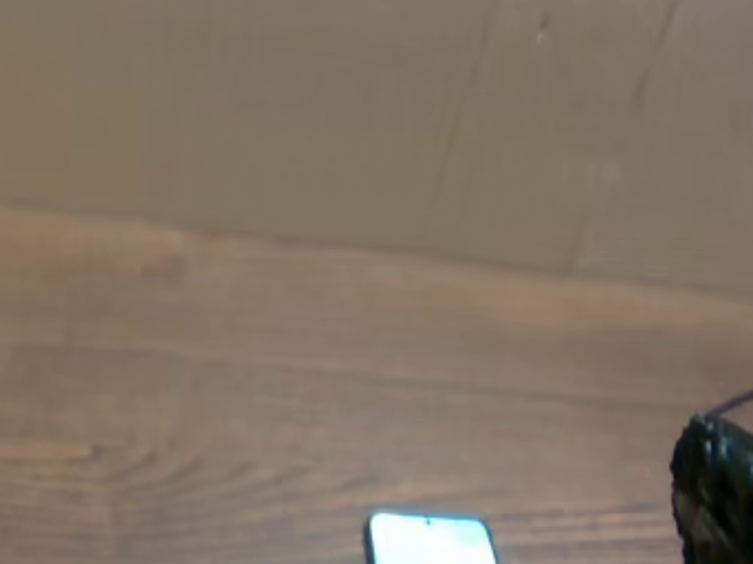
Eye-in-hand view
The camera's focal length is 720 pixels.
Prompt: in the cam frame, jaws up or down toward the phone at (430,554)
Reply in plain English.
Response: To face the phone at (430,554) head-on, the arm should shift in its camera frame down.

Prompt: Determine the left-right offset of the phone at (430,554) from the fingertips. A rough figure will do. Reply in plain English.
Response: For the fingers to line up with the phone at (430,554), the hand should shift 9 centimetres right.

Prompt: fingertips to the phone at (430,554), forward component along the approach axis only? A rough figure will do. Reply in plain English.
Response: Along where the gripper points, the separation between its tips and the phone at (430,554) is 21 centimetres.

